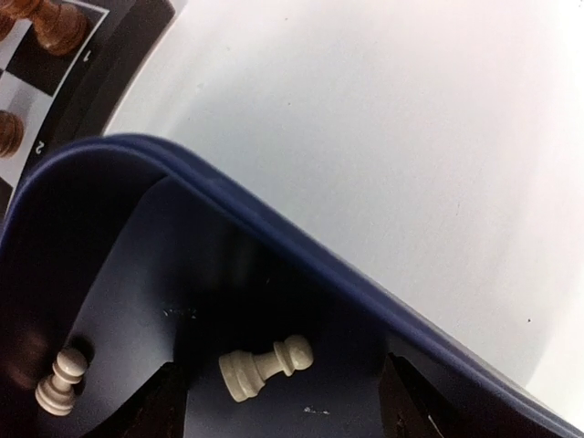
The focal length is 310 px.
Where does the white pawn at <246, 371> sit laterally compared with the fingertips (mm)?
Left 12mm.
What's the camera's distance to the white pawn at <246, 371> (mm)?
Approximately 92mm.
